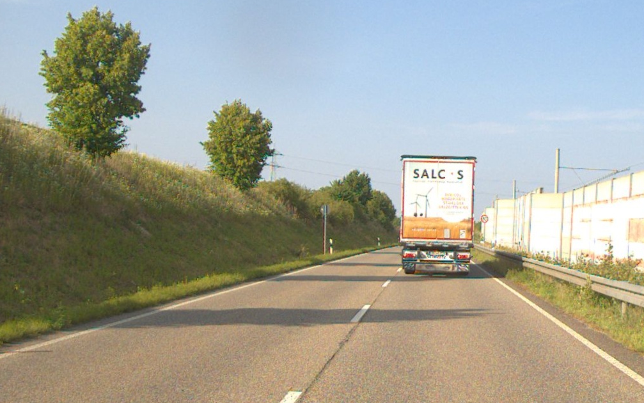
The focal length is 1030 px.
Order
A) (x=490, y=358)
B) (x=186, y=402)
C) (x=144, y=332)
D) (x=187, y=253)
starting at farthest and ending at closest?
1. (x=187, y=253)
2. (x=144, y=332)
3. (x=490, y=358)
4. (x=186, y=402)

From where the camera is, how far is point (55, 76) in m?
43.3

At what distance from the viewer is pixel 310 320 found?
57.7 ft

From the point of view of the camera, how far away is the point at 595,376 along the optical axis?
35.9 ft

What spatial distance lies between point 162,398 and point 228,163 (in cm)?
6375

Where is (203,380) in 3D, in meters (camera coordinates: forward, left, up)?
(10.37, 1.16, -1.68)

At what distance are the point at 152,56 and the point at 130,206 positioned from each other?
28.1ft

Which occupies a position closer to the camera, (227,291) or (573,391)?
(573,391)

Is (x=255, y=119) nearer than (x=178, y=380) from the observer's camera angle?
No

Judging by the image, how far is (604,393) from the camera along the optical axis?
9.90 meters

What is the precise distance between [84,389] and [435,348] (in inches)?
208

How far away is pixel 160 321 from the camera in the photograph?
16.7 metres

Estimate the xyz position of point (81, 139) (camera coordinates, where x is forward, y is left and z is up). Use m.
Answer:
(42.30, 9.41, 2.33)

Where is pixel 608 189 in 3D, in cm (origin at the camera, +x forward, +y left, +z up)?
(5300, -1501, 62)

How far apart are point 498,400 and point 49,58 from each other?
37.4 metres

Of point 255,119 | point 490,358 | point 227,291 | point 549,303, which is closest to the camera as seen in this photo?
point 490,358

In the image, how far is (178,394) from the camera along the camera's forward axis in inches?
375

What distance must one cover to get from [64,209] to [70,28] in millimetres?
14157

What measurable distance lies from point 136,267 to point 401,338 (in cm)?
1612

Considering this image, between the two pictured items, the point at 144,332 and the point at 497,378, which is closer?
the point at 497,378

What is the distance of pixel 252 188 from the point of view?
73412mm

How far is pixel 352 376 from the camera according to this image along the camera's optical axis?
10847 millimetres

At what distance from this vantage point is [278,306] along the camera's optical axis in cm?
2067
